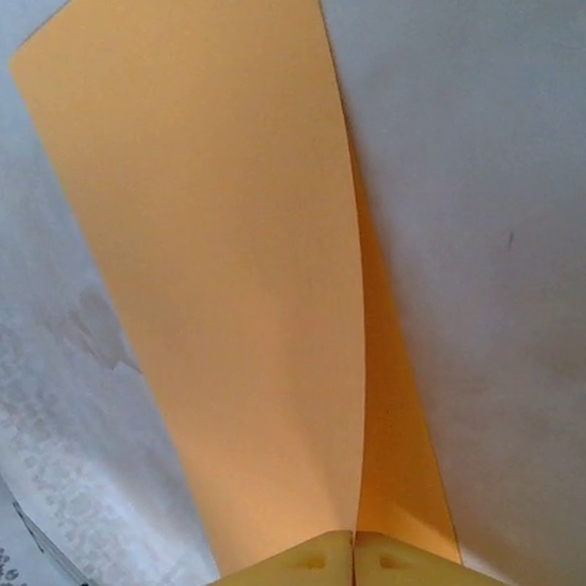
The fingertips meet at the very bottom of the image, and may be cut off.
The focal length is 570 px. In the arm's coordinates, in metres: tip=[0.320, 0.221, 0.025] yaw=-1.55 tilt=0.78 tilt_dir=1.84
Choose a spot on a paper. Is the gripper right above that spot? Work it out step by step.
Paper: pixel (189, 117)
Spot straight below the gripper: (401, 514)
Gap right in the picture ≈ -0.047 m
Gap up in the picture ≈ 0.060 m
Picture right, in the arm's axes = (cos(yaw), sin(yaw)) = (cos(-1.55), sin(-1.55)) = (0.021, -1.000)
Picture up, in the arm's axes = (-sin(yaw), cos(yaw)) = (1.000, 0.021)
Move = gap right * picture right + gap up * picture up = -0.047 * (0.021, -1.000) + 0.060 * (1.000, 0.021) = (0.059, 0.048) m
New position = tip + move = (0.320, 0.221) + (0.059, 0.048) = (0.379, 0.269) m
Length of the move = sqrt(0.059^2 + 0.048^2) = 0.076 m
Lined up (within 0.02 m)? 0.076 >= 0.02, so no
